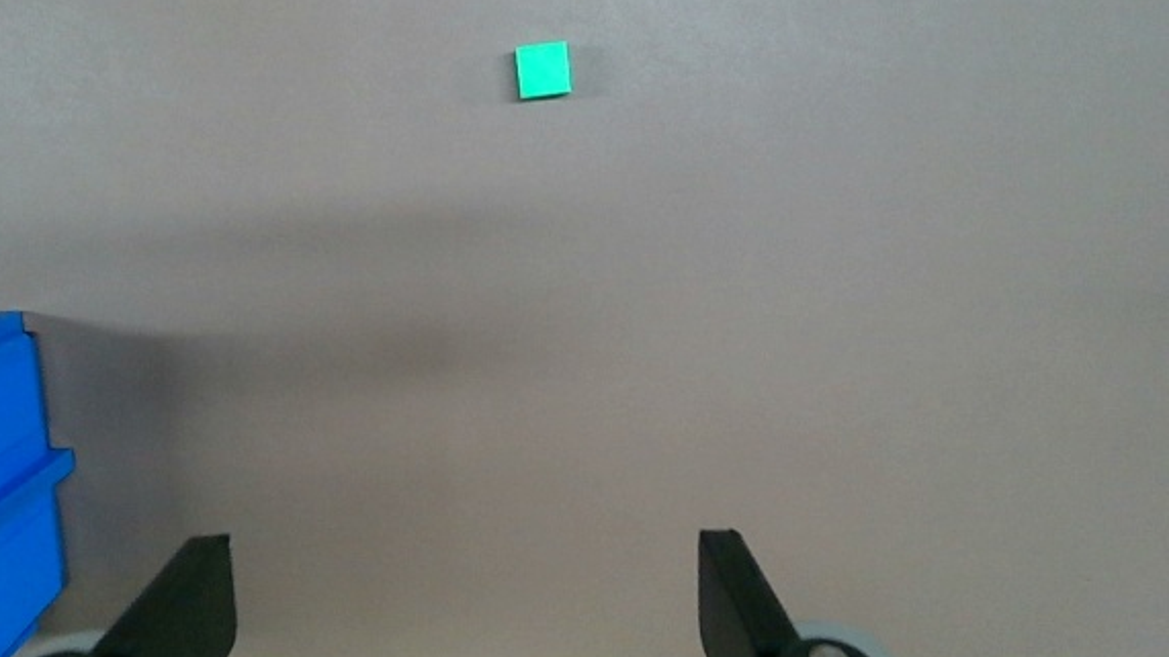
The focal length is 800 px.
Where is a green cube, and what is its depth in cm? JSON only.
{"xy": [543, 64], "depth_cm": 54.4}
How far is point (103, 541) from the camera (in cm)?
66.1
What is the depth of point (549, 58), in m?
0.543
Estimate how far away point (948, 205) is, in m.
0.585
